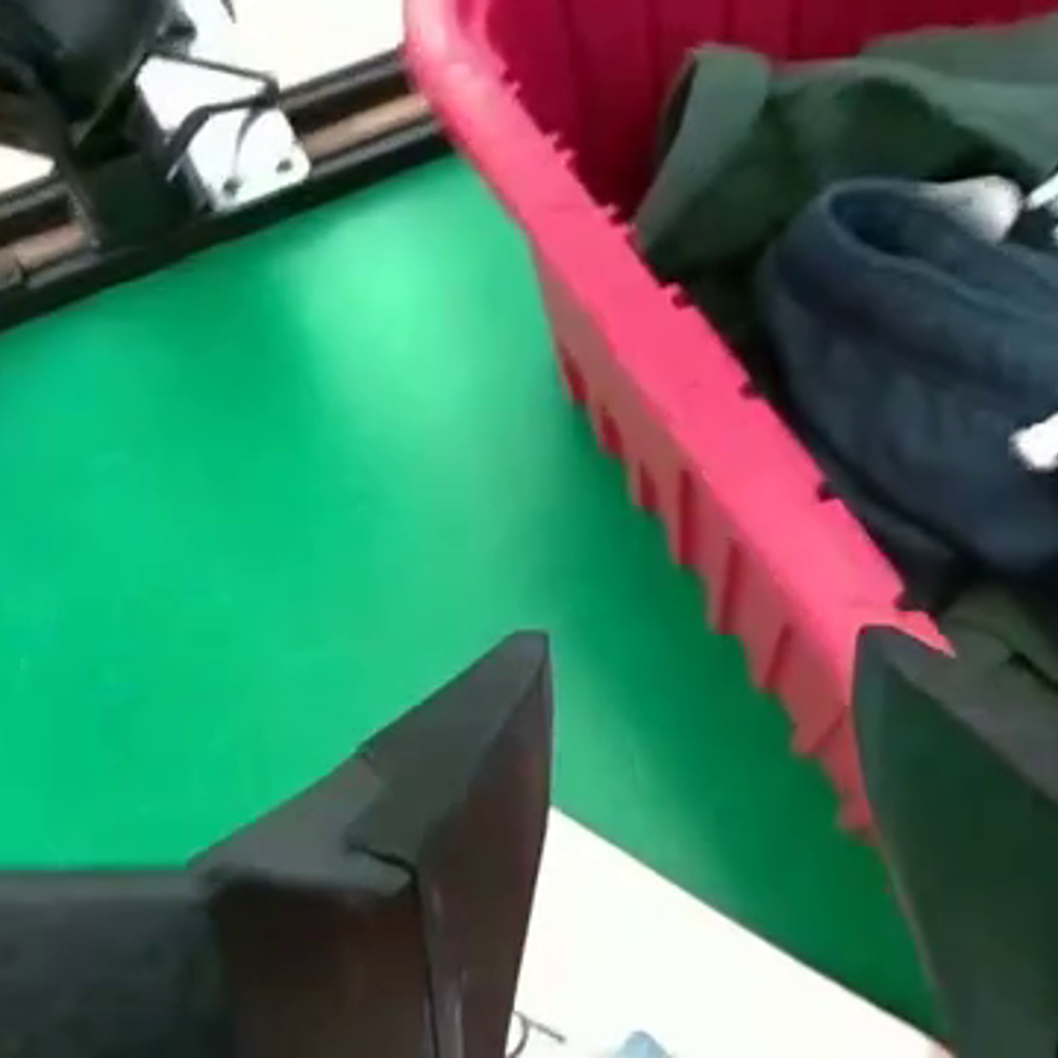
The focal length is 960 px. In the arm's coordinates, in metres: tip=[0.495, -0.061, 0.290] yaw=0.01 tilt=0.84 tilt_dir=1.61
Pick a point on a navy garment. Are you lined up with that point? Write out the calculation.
Navy garment: pixel (1050, 383)
Going straight down, the gripper lands at: (664, 924)
Offset right in the image ~ 0.130 m
Offset up in the image ~ 0.154 m
Image right, in the arm's axes = (cos(yaw), sin(yaw)) = (cos(0.01), sin(0.01)) = (1.000, 0.010)
Image up, in the arm's axes = (-sin(yaw), cos(yaw)) = (-0.010, 1.000)
Move = offset right * image right + offset up * image up = 0.130 * (1.000, 0.010) + 0.154 * (-0.010, 1.000) = (0.128, 0.155) m
Target = tip + move = (0.495, -0.061) + (0.128, 0.155) = (0.623, 0.094) m
Distance to move = sqrt(0.128**2 + 0.155**2) = 0.201 m
Lined up (within 0.02 m)? 0.201 >= 0.02, so no
